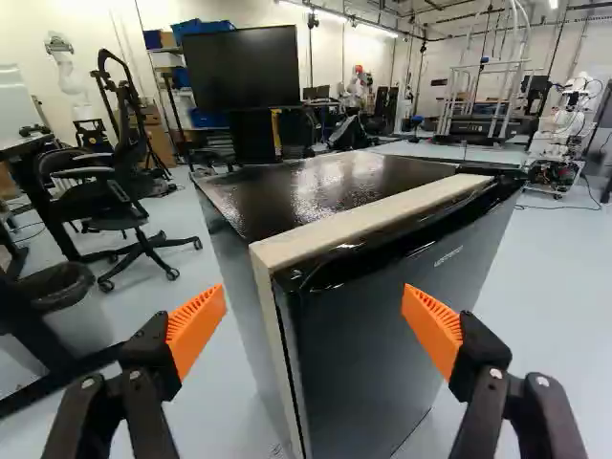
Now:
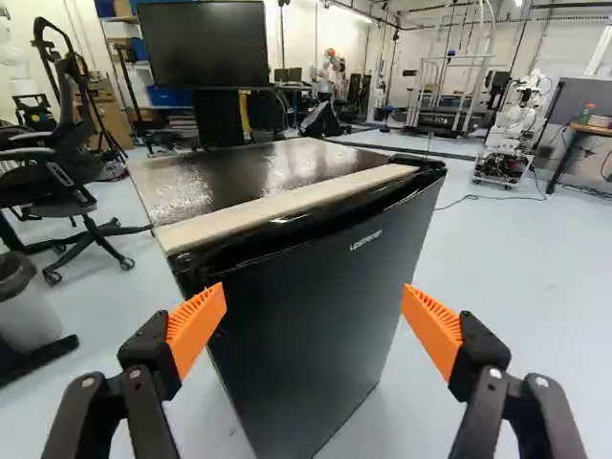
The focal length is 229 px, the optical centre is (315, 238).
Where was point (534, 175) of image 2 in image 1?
[585, 182]
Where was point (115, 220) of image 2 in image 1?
[161, 233]
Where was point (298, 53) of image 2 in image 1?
[326, 71]
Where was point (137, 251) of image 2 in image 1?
[180, 262]
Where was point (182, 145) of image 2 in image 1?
[219, 163]
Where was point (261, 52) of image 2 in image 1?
[294, 72]
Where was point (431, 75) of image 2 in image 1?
[463, 83]
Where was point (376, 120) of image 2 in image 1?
[403, 131]
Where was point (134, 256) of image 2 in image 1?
[178, 267]
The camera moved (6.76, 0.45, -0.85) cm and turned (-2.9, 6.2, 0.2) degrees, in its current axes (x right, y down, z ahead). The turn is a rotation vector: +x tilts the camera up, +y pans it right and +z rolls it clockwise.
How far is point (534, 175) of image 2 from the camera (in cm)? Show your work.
In image 1: (585, 182)
Lens distortion: too large to triangulate
Estimated depth ≈ 306.4 cm
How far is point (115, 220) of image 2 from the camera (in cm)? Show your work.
In image 1: (161, 233)
Lens distortion: small
With the camera's turn undone = (161, 233) rotated by (2.9, -6.2, -0.2) degrees = (122, 221)
Disparity in x = 122 - 115 = 7 px, too small to triangulate
Estimated depth ≈ 170.0 cm
